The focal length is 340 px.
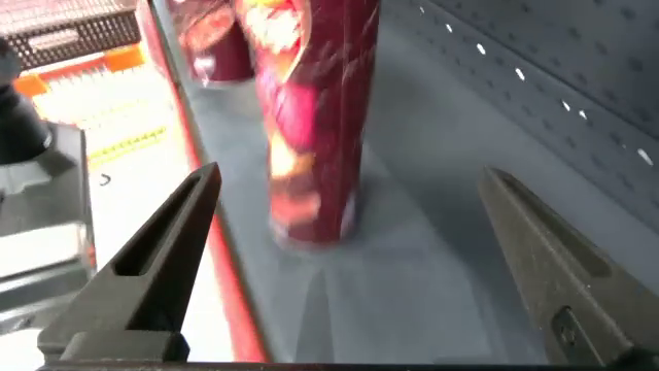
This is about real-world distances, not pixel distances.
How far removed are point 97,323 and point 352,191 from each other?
16.8 cm

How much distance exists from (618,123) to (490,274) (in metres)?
0.16

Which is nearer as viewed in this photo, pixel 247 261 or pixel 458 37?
pixel 247 261

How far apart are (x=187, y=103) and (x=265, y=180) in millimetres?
137

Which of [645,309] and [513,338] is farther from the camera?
[513,338]

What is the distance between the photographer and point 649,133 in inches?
9.76

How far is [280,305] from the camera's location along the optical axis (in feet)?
0.73

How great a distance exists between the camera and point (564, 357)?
79 mm

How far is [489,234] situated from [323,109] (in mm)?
177

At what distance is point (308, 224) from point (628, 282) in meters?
0.17

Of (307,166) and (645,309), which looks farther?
(307,166)

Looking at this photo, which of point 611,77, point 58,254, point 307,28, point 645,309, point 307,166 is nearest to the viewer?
point 645,309

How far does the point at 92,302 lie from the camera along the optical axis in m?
0.07

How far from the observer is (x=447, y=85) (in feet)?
1.30

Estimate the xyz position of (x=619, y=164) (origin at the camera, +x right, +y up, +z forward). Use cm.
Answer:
(23.8, 1.6, 27.0)

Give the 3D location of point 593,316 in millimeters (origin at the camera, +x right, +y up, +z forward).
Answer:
(56, -28, 69)

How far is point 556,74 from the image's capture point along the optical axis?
0.29 metres

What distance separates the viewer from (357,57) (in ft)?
0.51

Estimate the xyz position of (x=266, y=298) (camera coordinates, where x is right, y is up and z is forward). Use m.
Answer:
(-0.041, -0.077, 0.225)

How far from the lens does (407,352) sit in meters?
0.20

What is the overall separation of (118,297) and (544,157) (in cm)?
35.4

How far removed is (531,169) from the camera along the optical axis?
1.010 ft

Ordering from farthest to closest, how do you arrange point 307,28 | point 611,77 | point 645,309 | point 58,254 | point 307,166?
point 58,254
point 611,77
point 307,166
point 307,28
point 645,309
